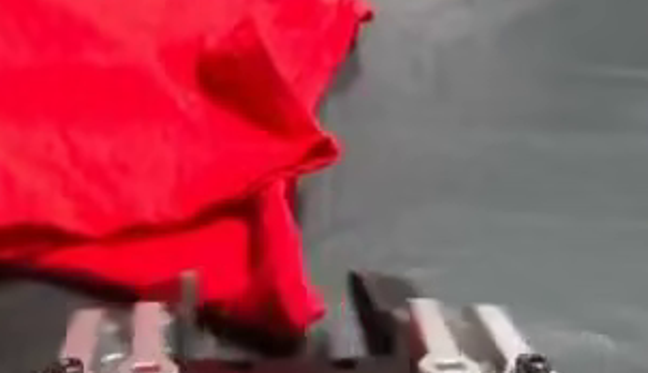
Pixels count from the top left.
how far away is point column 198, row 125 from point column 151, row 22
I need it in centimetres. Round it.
8

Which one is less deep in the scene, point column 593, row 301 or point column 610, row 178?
point column 593, row 301

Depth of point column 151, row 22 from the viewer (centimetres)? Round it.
34

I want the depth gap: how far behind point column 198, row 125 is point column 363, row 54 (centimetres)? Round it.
8

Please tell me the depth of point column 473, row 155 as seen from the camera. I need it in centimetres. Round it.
33

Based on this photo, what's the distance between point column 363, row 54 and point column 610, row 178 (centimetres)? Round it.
13

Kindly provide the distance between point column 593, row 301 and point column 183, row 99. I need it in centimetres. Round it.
18

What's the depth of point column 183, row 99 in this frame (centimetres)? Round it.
30

